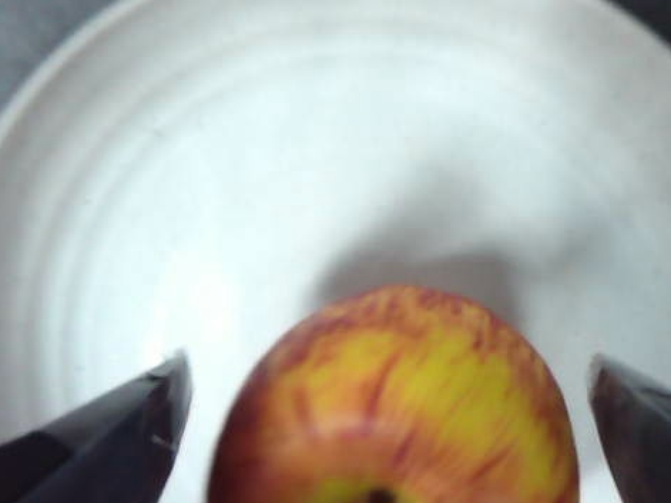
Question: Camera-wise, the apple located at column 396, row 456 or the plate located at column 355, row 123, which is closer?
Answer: apple

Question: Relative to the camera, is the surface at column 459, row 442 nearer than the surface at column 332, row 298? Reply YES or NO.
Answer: YES

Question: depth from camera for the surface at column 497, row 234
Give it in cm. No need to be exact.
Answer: 16

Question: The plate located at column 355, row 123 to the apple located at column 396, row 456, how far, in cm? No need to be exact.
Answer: 9

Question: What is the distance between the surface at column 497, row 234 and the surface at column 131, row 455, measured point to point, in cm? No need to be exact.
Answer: 10

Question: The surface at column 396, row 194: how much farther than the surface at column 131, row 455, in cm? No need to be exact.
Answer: 5

